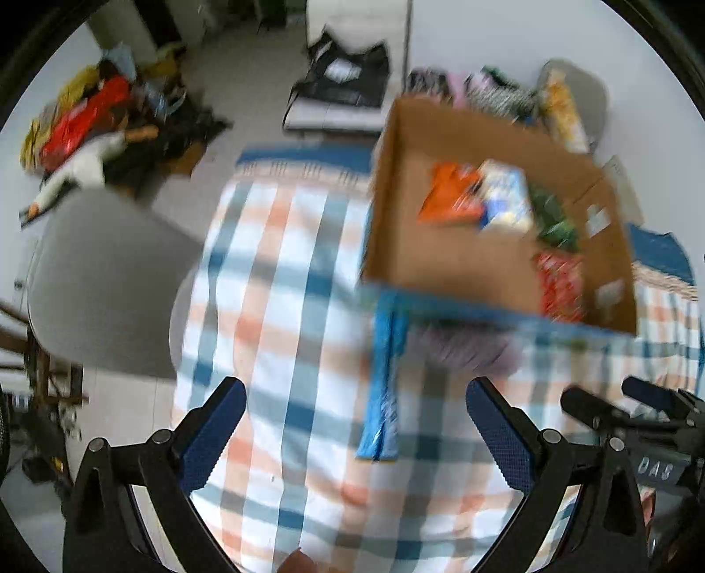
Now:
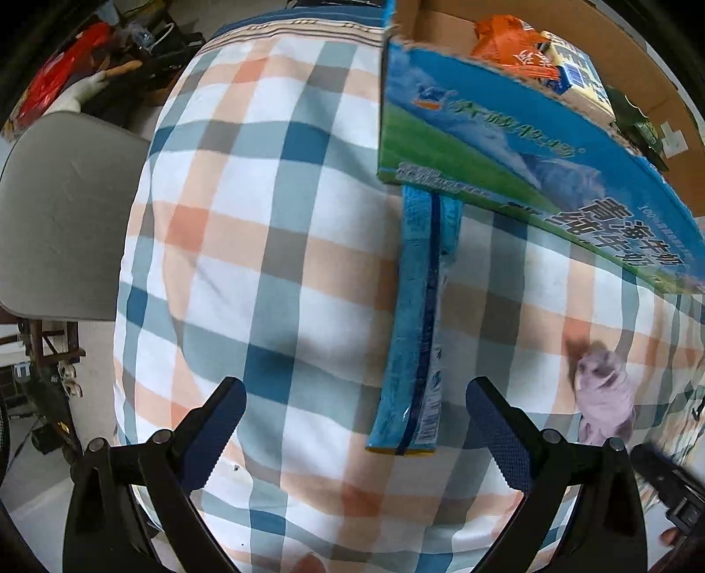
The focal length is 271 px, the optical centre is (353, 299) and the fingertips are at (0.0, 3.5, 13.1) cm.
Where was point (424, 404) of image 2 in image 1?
[387, 431]
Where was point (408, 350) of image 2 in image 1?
[378, 400]
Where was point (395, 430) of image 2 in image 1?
[371, 446]
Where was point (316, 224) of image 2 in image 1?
[327, 335]
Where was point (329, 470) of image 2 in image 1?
[335, 473]
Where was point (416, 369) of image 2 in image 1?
[382, 410]
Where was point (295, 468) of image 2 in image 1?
[315, 473]
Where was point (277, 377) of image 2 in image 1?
[305, 416]
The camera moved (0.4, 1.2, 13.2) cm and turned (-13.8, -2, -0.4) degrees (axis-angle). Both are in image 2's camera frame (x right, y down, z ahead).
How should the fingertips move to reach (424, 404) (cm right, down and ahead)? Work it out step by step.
In image 1: (387, 431)
Lens distortion: too large to triangulate
Depth ≈ 13.9 cm
Right of the camera ≈ 3.9 cm
Down from the camera ≈ 5.8 cm
From the fingertips = (right, down, depth) − fingertips = (3.9, 5.8, 13.9) − (0.0, 3.5, 13.1) = (3.9, 2.3, 0.8) cm
Would the fingertips close on that exact spot? no
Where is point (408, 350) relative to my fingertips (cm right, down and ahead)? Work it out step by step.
In image 1: (378, 400)
Lens distortion: too large to triangulate
Depth ≈ 14.1 cm
Right of the camera ≈ 2.9 cm
Down from the camera ≈ 2.8 cm
From the fingertips = (right, down, depth) − fingertips = (2.9, 2.8, 14.1) − (0.0, 3.5, 13.1) = (2.9, -0.7, 1.0) cm
Would the fingertips close on that exact spot? maybe
